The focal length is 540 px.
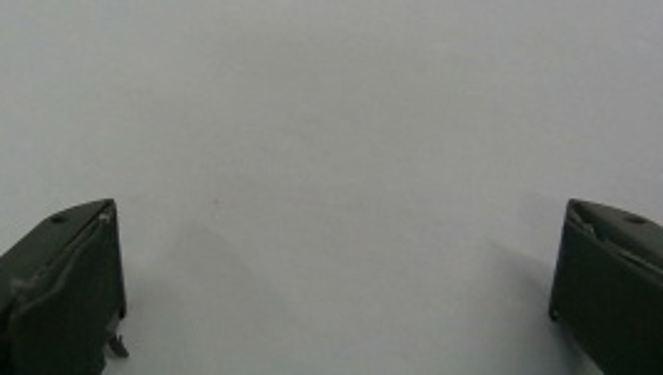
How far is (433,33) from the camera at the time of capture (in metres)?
0.14

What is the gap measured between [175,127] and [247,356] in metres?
0.06

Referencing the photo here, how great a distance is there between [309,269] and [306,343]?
1.5 centimetres

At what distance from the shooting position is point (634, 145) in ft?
0.44

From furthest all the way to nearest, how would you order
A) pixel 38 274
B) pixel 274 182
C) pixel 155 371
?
pixel 274 182 → pixel 155 371 → pixel 38 274

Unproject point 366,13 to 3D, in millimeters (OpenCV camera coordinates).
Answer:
(9, -46, 146)

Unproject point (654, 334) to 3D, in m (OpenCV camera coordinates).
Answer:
(0.042, 0.019, 0.073)

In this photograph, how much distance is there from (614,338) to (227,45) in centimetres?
10.5

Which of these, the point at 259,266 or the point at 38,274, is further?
the point at 259,266

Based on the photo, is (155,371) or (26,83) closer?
(155,371)

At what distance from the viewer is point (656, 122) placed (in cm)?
14.0

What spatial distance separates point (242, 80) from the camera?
132 millimetres

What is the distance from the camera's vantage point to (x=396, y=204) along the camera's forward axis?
0.12 metres

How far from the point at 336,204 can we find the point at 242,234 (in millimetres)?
22

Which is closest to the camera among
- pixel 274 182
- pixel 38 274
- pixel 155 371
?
pixel 38 274

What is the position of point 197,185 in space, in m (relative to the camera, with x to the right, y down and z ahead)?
(-0.029, -0.001, 0.116)

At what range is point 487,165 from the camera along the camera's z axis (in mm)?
128

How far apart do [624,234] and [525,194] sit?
0.04 metres

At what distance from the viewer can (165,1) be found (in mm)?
143

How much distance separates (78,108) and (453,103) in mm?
90

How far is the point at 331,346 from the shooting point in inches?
4.08

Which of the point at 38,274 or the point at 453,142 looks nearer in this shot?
the point at 38,274

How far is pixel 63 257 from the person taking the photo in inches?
2.66
